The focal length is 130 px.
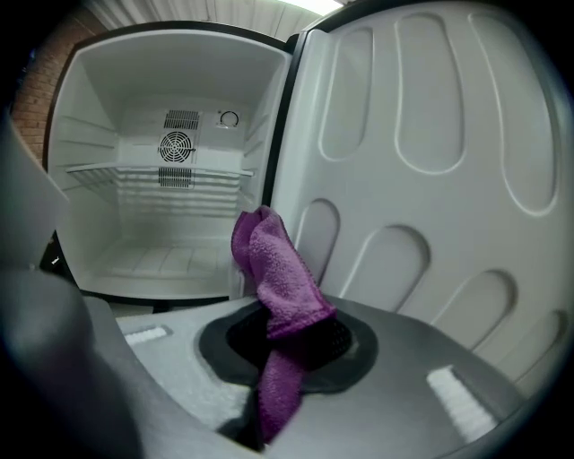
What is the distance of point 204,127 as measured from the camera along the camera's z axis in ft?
0.805

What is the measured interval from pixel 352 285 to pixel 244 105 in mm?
416

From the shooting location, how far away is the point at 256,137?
0.197 m

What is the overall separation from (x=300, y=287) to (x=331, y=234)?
0.141ft

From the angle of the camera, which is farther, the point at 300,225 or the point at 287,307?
the point at 300,225

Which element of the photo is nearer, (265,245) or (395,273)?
(395,273)

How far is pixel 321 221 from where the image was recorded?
10.3 cm

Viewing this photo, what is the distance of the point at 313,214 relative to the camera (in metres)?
0.109

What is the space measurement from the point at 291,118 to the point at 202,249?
0.349 meters

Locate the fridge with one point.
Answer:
(153, 247)

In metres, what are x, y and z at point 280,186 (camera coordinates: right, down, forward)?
(-0.010, -0.034, 0.111)

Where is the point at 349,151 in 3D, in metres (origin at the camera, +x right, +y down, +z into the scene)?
(0.039, -0.051, 0.080)

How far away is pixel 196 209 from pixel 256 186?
243mm

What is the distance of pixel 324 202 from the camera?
0.100 meters

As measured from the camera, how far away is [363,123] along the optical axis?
0.069 m

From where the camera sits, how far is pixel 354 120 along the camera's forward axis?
0.073 m

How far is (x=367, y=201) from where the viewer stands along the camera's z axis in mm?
75

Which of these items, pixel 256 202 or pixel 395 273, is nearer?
pixel 395 273
